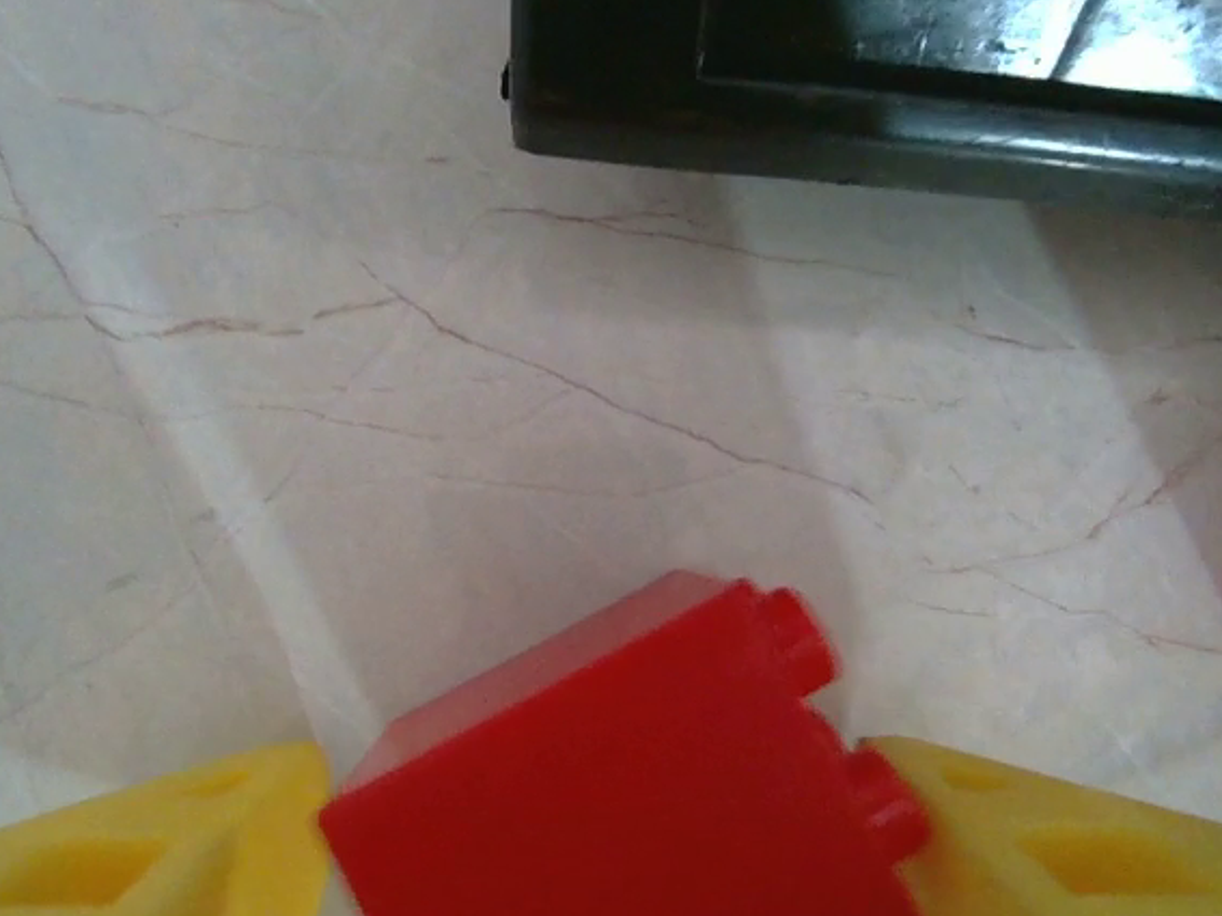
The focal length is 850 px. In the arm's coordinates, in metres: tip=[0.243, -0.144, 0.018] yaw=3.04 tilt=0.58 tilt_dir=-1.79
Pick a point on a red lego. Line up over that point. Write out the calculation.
Red lego: at (626, 809)
Spot straight below the gripper: (587, 784)
Offset right in the picture ≈ 0.000 m
Offset up in the picture ≈ 0.005 m, after correcting for the viewing angle (in raw pixels, the point is below the landing spot)
Picture right, in the arm's axes = (cos(yaw), sin(yaw)) = (cos(3.04), sin(3.04)) = (-0.995, 0.101)
Picture up, in the arm's axes = (-sin(yaw), cos(yaw)) = (-0.101, -0.995)
Move = offset right × picture right + offset up × picture up = 0.000 × (-0.995, 0.101) + 0.005 × (-0.101, -0.995) = (-0.001, -0.005) m
Target = tip + move = (0.243, -0.144) + (-0.001, -0.005) = (0.242, -0.149) m
Length of the move = √((-0.001)² + (-0.005)²) = 0.005 m
Already lined up (within 0.02 m)? 0.005 < 0.02, so yes
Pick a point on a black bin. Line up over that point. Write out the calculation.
Black bin: at (830, 126)
Spot straight below the gripper: (587, 784)
Offset right in the picture ≈ 0.018 m
Offset up in the picture ≈ 0.060 m
Picture right, in the arm's axes = (cos(yaw), sin(yaw)) = (cos(3.04), sin(3.04)) = (-0.995, 0.101)
Picture up, in the arm's axes = (-sin(yaw), cos(yaw)) = (-0.101, -0.995)
Move = offset right × picture right + offset up × picture up = 0.018 × (-0.995, 0.101) + 0.060 × (-0.101, -0.995) = (-0.024, -0.058) m
Target = tip + move = (0.243, -0.144) + (-0.024, -0.058) = (0.219, -0.202) m
Length of the move = √((-0.024)² + (-0.058)²) = 0.063 m
Already lined up (within 0.02 m)? 0.063 ≥ 0.02, so no
